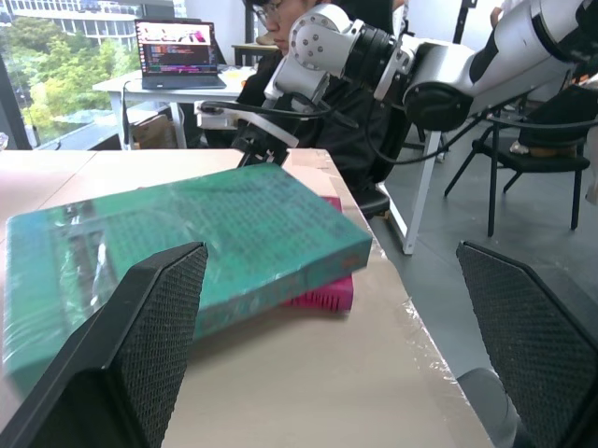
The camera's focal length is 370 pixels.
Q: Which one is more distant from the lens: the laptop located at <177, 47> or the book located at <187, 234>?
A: The laptop
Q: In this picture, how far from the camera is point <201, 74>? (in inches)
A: 54 inches
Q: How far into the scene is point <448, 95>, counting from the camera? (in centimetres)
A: 32 centimetres
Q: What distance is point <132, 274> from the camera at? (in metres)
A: 0.07 metres
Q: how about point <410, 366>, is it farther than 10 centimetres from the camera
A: Yes
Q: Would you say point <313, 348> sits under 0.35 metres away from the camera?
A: Yes
